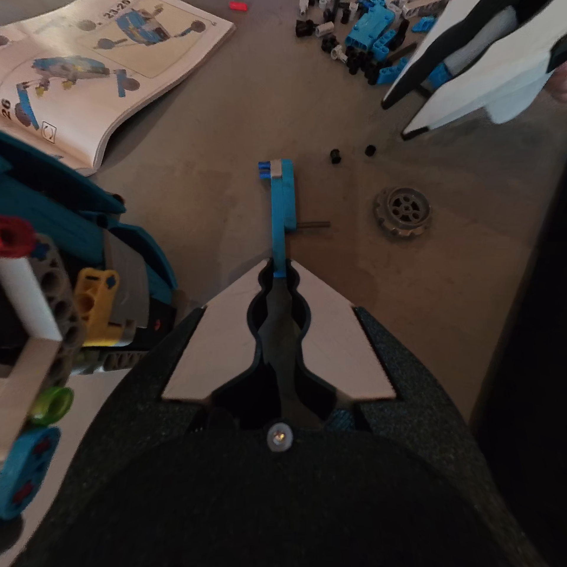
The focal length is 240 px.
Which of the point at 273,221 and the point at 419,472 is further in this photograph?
the point at 273,221

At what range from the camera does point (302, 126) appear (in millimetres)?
193

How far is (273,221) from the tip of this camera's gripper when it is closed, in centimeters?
2.7

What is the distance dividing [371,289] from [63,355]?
0.502 ft

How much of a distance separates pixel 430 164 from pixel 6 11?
0.383 meters

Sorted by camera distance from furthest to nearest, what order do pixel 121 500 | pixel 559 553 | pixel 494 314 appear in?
pixel 494 314
pixel 559 553
pixel 121 500

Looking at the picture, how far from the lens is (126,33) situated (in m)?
0.203

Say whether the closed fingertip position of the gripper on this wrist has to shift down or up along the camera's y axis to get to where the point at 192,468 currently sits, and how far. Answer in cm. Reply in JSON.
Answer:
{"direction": "down", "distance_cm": 5.1}

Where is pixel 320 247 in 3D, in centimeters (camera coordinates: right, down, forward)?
(2.6, -2.5, 16.6)

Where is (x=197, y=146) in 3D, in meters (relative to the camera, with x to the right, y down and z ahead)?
(-0.066, -0.104, 0.182)

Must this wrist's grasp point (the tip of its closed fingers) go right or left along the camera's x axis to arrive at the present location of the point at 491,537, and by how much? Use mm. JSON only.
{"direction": "right", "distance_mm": 34}

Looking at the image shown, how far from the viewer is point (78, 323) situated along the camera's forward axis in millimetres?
64

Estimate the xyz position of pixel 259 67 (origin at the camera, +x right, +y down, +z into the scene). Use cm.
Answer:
(-2.1, -18.8, 20.7)

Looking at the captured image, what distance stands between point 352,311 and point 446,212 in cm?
14.5

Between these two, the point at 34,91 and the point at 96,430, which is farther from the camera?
the point at 34,91

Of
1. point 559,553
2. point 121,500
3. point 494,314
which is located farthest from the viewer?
point 494,314

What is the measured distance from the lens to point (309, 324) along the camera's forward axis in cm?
8.7

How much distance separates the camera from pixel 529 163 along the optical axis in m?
0.197

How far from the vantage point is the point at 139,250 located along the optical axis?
11.1cm

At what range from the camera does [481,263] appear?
0.557ft

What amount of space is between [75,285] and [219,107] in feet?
0.620

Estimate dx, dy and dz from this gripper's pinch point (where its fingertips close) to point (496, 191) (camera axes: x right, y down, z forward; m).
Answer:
(0.168, -0.058, 0.035)

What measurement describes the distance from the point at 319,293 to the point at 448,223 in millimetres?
140

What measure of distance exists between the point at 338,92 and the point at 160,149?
15.6 cm

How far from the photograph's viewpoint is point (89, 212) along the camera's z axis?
81mm

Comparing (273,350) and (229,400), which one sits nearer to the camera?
(229,400)

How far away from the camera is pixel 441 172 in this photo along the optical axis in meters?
0.189
